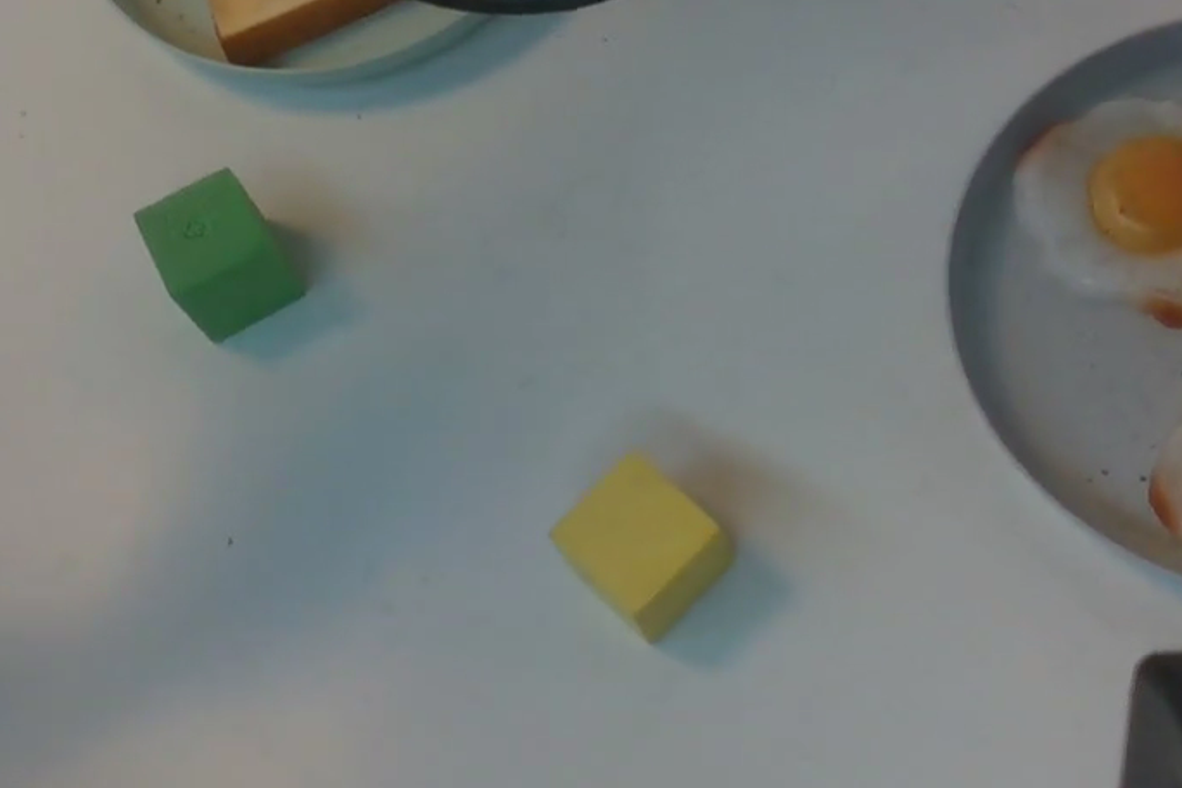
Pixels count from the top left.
With the green cube seen at (227,272) as the reference, the yellow cube seen at (641,543) lies to the right in the picture.
The vertical direction in the picture that takes the green cube seen at (227,272) to the yellow cube seen at (641,543) is down.
